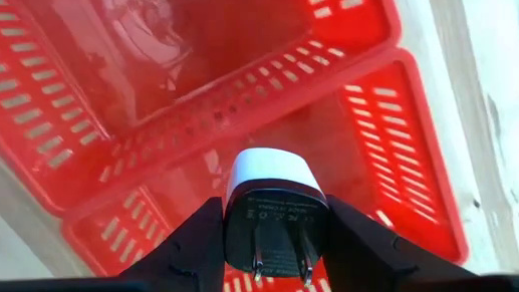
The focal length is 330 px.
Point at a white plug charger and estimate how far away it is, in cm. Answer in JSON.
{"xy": [274, 213], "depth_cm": 8.4}
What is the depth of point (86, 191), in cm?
13.1
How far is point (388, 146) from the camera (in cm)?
15.7
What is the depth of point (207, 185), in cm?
18.9
